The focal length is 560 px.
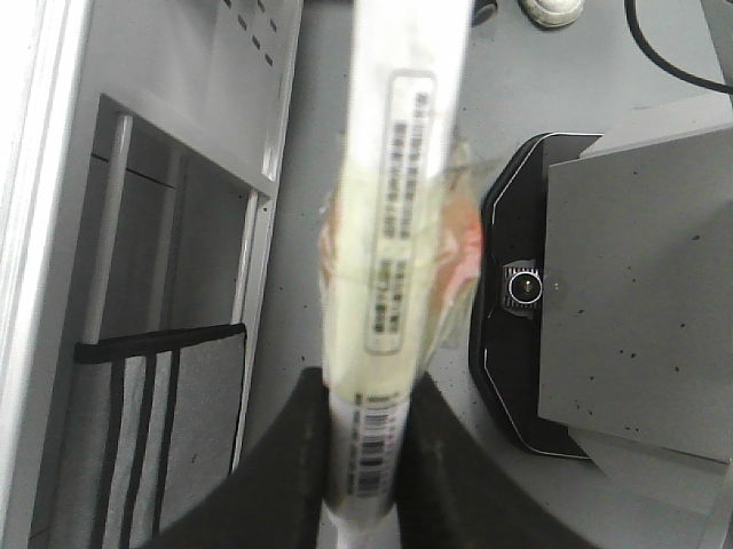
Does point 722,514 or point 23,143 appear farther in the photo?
point 722,514

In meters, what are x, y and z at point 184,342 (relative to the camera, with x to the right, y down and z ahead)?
(-0.147, 0.073, 0.456)

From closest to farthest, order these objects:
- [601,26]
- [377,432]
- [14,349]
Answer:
[377,432]
[14,349]
[601,26]

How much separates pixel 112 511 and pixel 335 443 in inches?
13.71

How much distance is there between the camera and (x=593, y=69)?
1055 mm

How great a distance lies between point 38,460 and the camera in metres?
0.246

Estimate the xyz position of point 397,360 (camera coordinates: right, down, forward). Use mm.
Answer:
(5, 18, 91)

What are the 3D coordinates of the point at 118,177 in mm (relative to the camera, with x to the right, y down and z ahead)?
(-152, -45, 348)

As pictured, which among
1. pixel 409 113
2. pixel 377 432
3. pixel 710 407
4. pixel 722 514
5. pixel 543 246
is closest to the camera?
pixel 409 113

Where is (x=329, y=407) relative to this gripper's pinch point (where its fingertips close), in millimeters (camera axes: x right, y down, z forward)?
(-6, -7, -20)

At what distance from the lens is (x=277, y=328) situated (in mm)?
1040

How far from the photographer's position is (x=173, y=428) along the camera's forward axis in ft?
1.470

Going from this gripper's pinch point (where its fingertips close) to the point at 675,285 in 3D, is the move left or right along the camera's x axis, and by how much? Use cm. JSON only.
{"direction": "right", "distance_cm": 29.5}

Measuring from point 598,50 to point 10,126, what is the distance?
106.0 centimetres

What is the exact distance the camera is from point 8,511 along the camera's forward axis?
8.81 inches

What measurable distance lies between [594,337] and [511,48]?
2.077ft

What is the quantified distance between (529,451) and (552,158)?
0.462 meters

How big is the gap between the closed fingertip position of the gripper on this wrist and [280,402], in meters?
0.954

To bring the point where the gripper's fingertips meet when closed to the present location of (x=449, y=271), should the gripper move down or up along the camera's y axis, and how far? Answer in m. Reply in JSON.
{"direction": "up", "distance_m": 0.030}

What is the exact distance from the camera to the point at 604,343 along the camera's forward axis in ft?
2.135

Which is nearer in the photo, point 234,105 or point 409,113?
point 409,113

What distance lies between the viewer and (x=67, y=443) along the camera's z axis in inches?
12.83

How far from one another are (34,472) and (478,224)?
0.788ft

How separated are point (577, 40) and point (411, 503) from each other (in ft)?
3.713

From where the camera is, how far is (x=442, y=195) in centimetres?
8.4

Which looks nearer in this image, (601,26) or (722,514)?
(722,514)

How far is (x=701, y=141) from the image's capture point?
53.3cm
